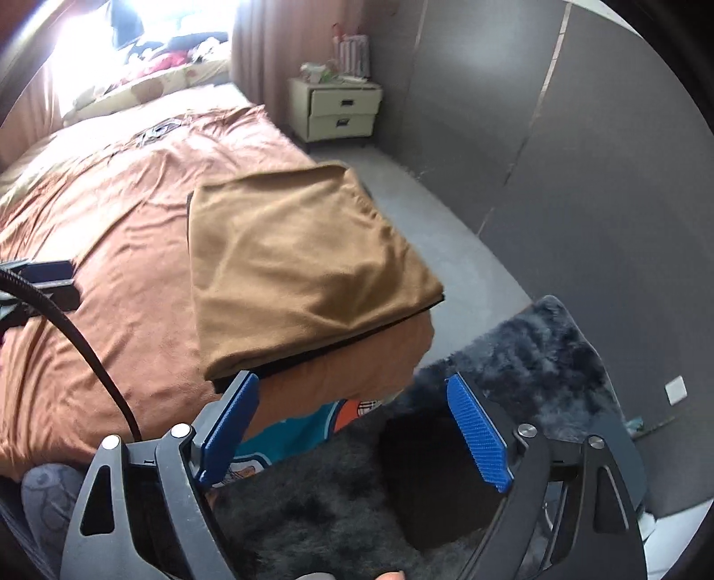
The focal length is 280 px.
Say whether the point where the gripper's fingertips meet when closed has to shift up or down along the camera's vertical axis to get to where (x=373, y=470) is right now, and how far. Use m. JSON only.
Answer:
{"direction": "down", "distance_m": 0.414}

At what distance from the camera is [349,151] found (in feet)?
5.48

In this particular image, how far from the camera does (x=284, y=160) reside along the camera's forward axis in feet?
1.87

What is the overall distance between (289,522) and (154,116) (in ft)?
4.91

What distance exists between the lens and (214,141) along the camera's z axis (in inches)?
23.75

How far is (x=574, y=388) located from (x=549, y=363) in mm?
167

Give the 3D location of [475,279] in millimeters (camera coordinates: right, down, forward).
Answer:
(510, -98, 1142)

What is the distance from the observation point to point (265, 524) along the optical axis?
54.1cm

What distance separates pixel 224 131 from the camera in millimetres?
660

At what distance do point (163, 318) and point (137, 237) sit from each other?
20.0 centimetres

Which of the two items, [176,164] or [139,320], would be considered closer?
[139,320]

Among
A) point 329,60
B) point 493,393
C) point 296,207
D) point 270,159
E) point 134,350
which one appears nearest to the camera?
point 134,350

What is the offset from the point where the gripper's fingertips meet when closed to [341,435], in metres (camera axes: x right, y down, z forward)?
(-0.041, 0.325, 0.582)

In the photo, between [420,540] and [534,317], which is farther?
[534,317]

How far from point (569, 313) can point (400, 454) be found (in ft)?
3.26

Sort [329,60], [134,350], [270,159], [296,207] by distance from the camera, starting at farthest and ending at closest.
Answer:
[329,60] > [270,159] > [296,207] > [134,350]

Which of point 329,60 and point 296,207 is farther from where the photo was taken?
point 329,60

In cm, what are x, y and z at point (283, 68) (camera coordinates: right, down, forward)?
(-46.4, -148.9, 128.6)

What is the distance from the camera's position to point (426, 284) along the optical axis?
37.4 cm

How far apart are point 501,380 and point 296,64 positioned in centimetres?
205.6

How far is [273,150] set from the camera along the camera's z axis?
1.972ft

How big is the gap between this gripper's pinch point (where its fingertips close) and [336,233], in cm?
29.3

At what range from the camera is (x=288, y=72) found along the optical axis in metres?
1.33

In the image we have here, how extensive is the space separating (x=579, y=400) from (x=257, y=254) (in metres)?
1.20

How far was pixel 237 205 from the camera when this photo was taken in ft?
1.29

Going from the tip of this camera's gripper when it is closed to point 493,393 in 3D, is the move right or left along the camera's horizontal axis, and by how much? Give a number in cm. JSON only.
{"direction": "right", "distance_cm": 45.6}

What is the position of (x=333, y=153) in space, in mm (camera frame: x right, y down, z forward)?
(-146, -952, 1628)
